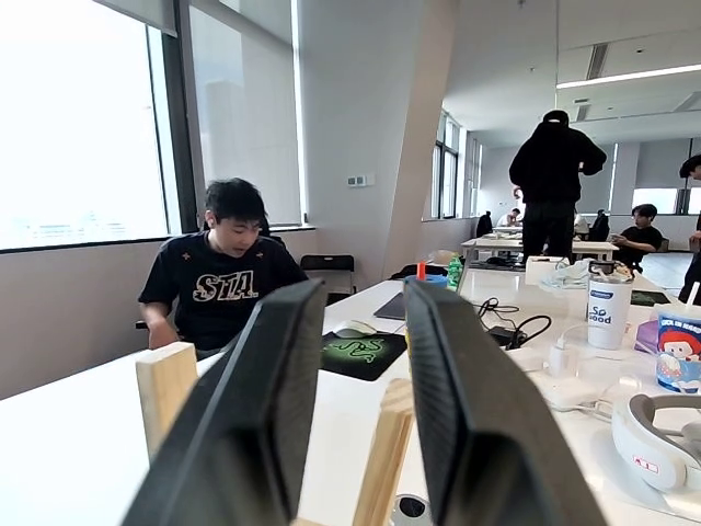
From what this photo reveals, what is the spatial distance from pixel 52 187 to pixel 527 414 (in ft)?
6.937

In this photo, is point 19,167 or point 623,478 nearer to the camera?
point 623,478

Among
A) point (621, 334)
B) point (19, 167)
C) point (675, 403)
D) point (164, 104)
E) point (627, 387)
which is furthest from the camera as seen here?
point (164, 104)

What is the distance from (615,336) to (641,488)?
1.648 feet

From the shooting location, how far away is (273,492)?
0.066m

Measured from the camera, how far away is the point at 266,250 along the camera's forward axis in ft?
3.815

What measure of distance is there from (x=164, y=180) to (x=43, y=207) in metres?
0.639

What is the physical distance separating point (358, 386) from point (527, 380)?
63.1cm

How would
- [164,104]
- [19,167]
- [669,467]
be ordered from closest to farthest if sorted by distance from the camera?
[669,467] → [19,167] → [164,104]

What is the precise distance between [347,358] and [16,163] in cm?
171.7

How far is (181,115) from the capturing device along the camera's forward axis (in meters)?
2.022

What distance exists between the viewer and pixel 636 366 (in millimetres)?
719

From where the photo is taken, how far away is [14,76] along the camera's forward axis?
1.378 metres

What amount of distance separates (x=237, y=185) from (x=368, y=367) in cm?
62.6

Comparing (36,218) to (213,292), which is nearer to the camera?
(213,292)

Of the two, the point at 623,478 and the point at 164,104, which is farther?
the point at 164,104

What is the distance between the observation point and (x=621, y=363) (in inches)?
29.07

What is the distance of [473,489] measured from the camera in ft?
0.187

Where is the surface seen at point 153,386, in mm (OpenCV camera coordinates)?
(-140, 75, 229)

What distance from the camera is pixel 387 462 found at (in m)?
0.161

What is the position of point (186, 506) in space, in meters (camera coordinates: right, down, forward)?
(-0.026, 0.034, 0.050)

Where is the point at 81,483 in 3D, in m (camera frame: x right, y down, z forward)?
(-0.350, 0.262, 0.418)

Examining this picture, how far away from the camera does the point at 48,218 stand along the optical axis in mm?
1528
